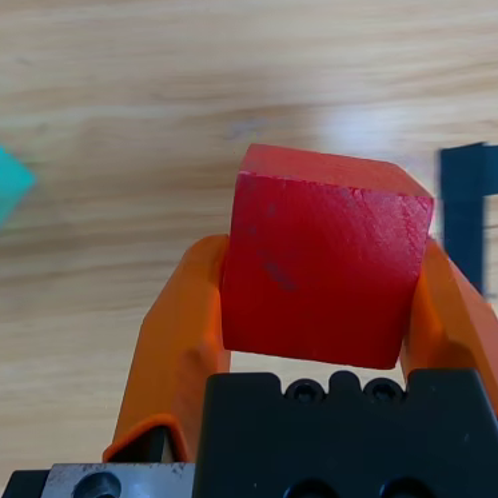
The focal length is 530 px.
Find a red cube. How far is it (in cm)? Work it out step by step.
Position in the image: (329, 230)
Edges: (230, 245), (418, 270)
Apparent size = sqrt((418 - 230)**2 + (270 - 245)**2) = 190 px
Actual size ~ 3.9 cm
Distance from the camera = focal length * actual size / apparent size = 530 * 3.9 / 190 = 10.9 cm
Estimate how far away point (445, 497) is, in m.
0.062
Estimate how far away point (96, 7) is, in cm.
18.3
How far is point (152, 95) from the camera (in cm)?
19.2
